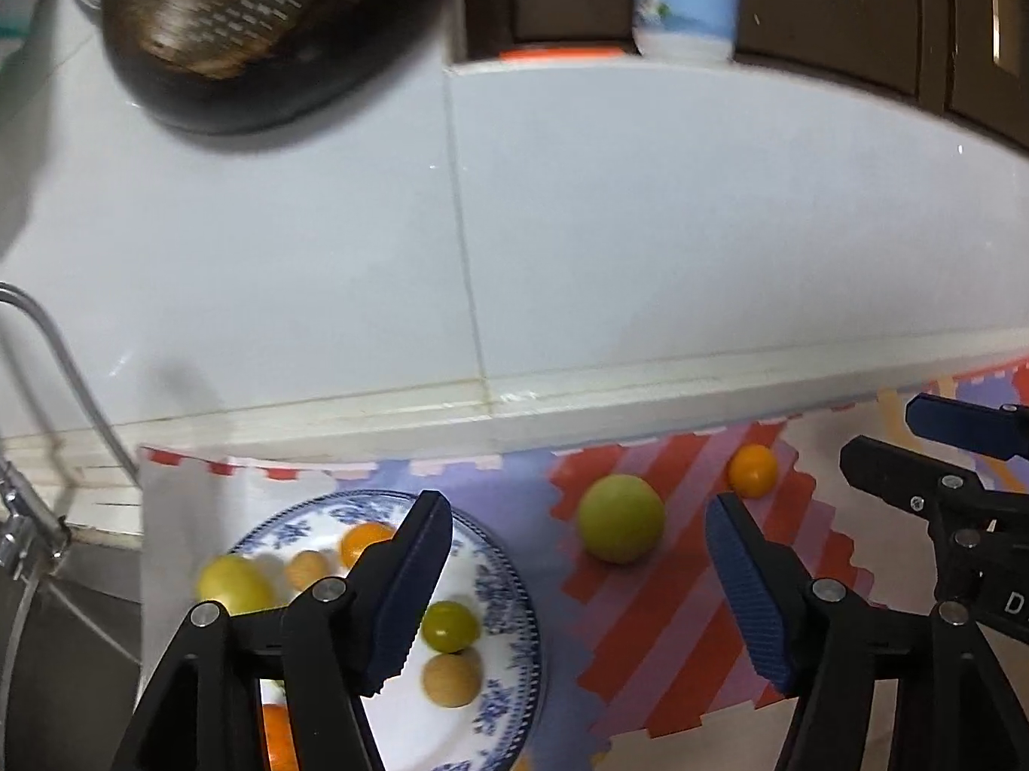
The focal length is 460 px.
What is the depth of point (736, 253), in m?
0.262
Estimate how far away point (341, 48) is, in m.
0.141
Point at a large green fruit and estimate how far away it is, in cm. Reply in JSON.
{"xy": [621, 528], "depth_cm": 23.0}
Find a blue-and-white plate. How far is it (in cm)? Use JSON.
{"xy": [509, 592], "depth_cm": 22.2}
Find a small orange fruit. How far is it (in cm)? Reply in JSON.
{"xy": [752, 469], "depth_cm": 26.9}
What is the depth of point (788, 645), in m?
0.064
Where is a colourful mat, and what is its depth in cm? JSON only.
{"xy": [660, 635], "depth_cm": 21.1}
